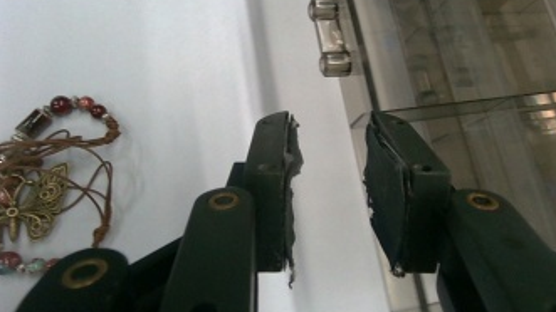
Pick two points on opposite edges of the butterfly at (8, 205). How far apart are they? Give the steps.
Physical size ≈ 3.0 cm
Opposite edges: (6, 176), (12, 240)
Size in the image = sqrt((12 - 6)^2 + (240 - 176)^2) = 64 px
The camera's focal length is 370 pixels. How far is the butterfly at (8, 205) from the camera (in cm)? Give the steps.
Distance = focal length * physical size / size in the image = 370 * 3.0 / 64 = 17.3 cm
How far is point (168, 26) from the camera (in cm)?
22.5
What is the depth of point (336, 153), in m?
0.221
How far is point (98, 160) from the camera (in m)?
0.191
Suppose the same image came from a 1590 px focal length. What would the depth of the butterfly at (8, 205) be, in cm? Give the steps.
Distance = focal length * physical size / size in the image = 1590 * 3.0 / 64 = 74.5 cm
